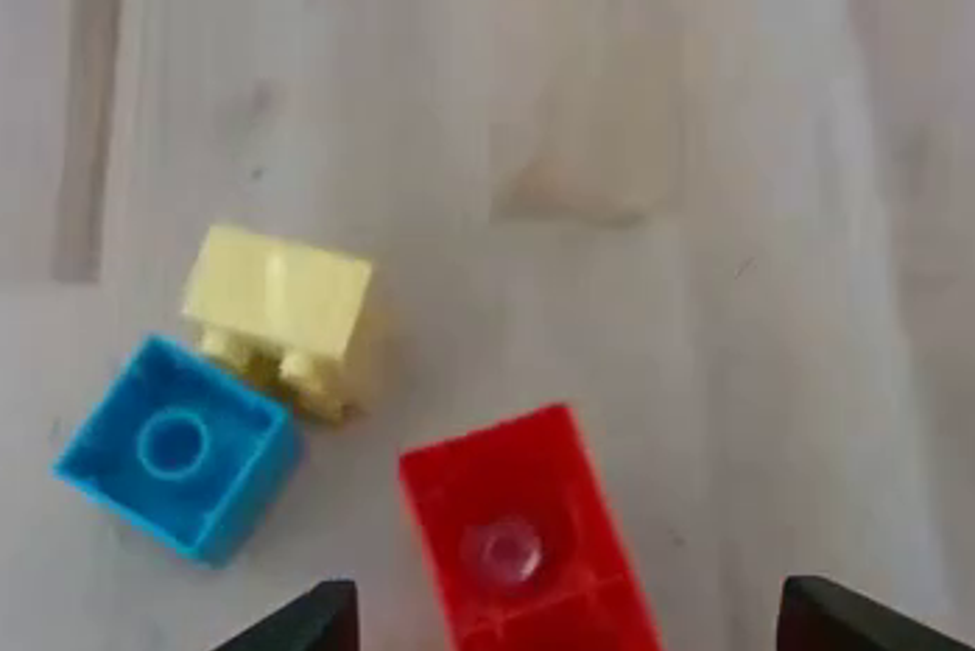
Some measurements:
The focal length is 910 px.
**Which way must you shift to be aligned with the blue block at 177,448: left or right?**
The answer is left.

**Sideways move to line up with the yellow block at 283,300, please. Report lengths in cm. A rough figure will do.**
I'd say 5 cm left.

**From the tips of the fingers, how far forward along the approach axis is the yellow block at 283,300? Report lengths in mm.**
Something like 67 mm.

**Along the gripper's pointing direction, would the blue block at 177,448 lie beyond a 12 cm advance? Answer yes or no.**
No.

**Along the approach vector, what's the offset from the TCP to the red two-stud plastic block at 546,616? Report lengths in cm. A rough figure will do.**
3 cm along the approach axis.

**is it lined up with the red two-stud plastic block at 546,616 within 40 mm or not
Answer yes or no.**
Yes.

